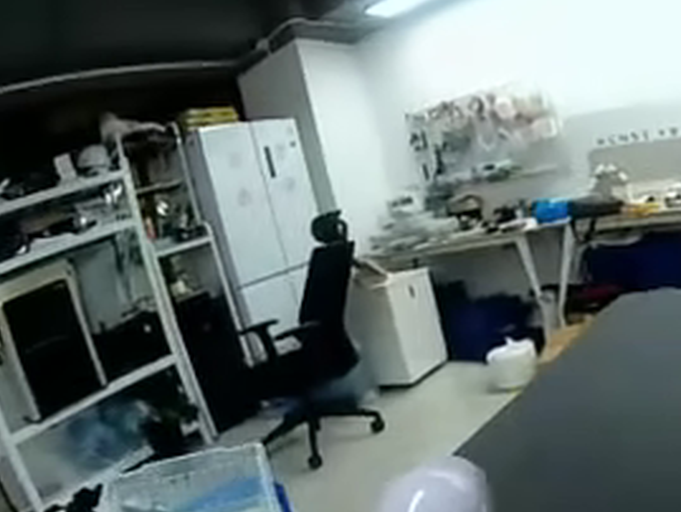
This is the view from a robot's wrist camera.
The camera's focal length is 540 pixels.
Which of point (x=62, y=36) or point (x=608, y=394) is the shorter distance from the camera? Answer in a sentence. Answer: Point (x=608, y=394) sits closer.
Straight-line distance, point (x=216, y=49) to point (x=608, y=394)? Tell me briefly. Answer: Straight line: 13.8 feet.
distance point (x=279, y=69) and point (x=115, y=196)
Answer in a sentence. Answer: I'd say 5.5 feet.
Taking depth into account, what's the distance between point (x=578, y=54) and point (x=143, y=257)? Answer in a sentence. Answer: I'd say 9.6 feet.
